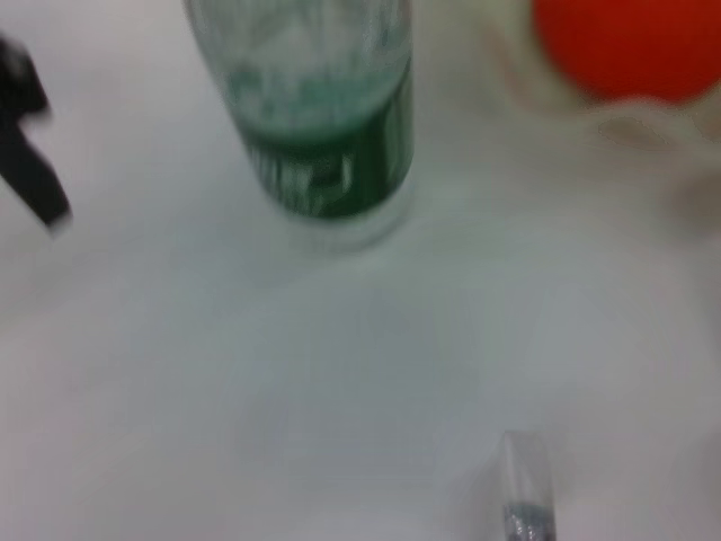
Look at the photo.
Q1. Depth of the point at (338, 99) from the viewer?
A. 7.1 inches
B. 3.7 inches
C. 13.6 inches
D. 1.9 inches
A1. A. 7.1 inches

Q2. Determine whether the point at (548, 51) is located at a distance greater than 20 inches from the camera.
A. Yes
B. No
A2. B. No

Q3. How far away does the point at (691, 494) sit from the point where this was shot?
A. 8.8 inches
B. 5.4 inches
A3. A. 8.8 inches

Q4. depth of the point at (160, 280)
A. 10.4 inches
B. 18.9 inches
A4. A. 10.4 inches

